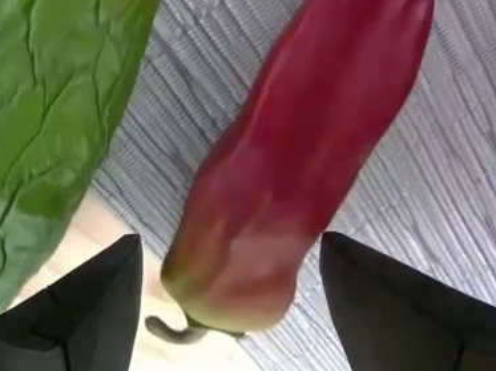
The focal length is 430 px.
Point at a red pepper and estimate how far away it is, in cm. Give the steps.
Position in the image: (307, 134)
Edges: (252, 90), (368, 156)
Size in pixels = √((368 - 252)² + (156 - 90)²) = 133 px
Actual size ≈ 3.2 cm
Depth = focal length · actual size / size in pixels = 430 · 3.2 / 133 = 10.3 cm
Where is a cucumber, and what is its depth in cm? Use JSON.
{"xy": [15, 134], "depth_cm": 8.7}
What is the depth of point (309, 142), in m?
0.096
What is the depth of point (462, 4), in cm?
11.4
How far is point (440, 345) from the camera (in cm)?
6.2
